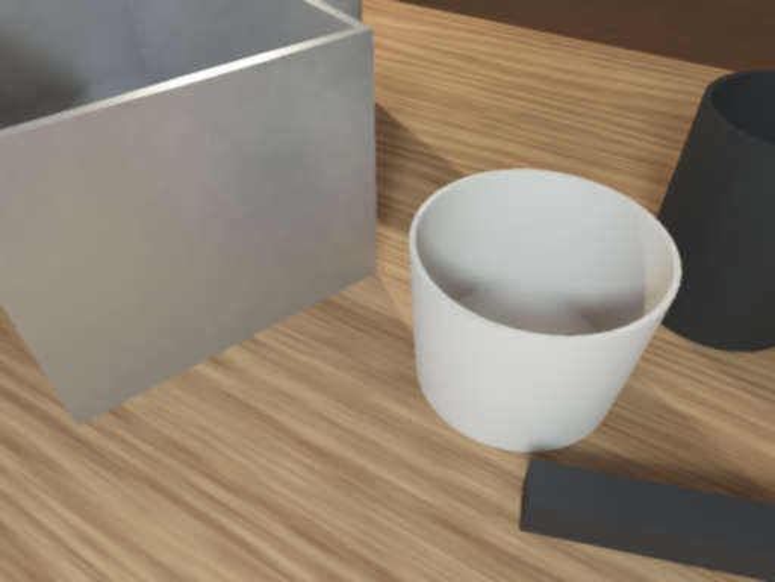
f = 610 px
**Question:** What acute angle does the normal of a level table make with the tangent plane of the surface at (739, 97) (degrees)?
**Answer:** 0°

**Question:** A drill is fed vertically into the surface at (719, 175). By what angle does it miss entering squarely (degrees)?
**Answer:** 90°

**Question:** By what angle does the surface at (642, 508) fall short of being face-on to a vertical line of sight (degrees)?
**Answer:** 0°

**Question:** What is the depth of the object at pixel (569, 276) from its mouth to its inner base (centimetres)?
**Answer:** 6.8 cm

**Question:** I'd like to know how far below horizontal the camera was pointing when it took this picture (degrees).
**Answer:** 44°

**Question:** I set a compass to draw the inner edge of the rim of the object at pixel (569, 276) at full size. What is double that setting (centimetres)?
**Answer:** 9.8 cm

